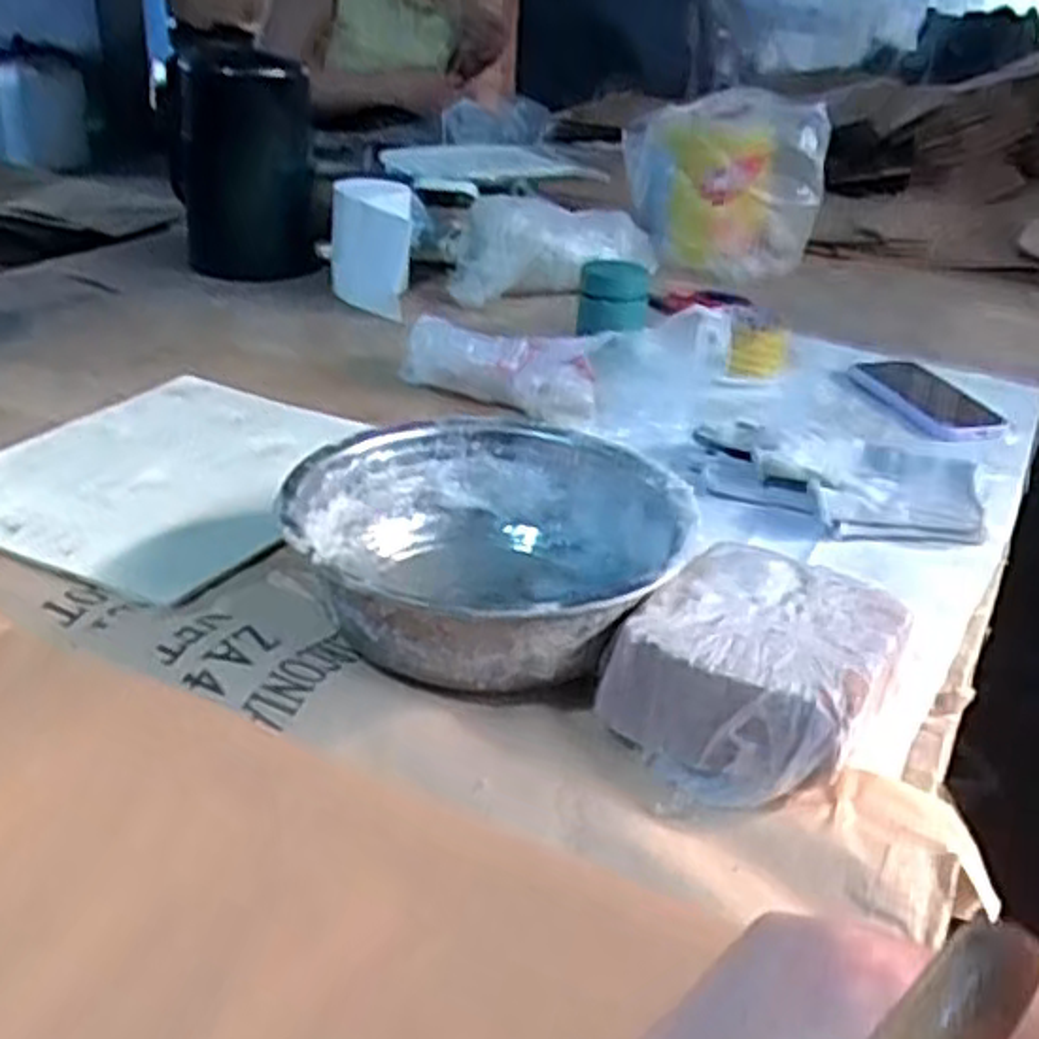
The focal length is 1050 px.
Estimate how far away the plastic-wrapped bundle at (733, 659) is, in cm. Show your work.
Edge pixels: (620, 625), (870, 718)
Physical span ≈ 13.3 cm
Span in the image = √((870 - 620)² + (718 - 625)²) = 267 px
Distance from the camera = focal length × physical span / span in the image = 1050 × 13.3 / 267 = 52.3 cm
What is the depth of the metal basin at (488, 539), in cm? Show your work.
Edge pixels: (277, 513), (698, 513)
Physical span ≈ 23.5 cm
Span in the image = 698 - 277 = 421 px
Distance from the camera = focal length × physical span / span in the image = 1050 × 23.5 / 421 = 58.6 cm
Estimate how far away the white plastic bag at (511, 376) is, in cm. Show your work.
Edge pixels: (403, 356), (595, 387)
Physical span ≈ 16.5 cm
Span in the image = √((595 - 403)² + (387 - 356)²) = 194 px
Distance from the camera = focal length × physical span / span in the image = 1050 × 16.5 / 194 = 89.3 cm
